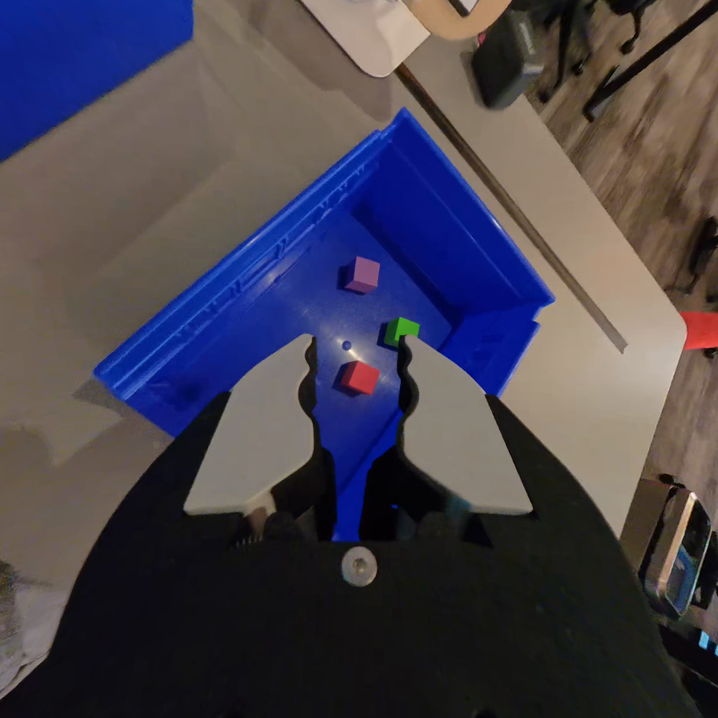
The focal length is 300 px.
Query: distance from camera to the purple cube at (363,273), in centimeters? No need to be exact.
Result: 29 cm
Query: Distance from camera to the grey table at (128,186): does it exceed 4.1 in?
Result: yes
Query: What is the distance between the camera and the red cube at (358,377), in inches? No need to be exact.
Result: 11 in
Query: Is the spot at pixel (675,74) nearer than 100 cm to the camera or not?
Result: no
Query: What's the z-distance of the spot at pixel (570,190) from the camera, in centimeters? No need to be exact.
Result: 47 cm
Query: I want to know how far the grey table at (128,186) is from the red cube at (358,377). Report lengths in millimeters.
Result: 251 mm
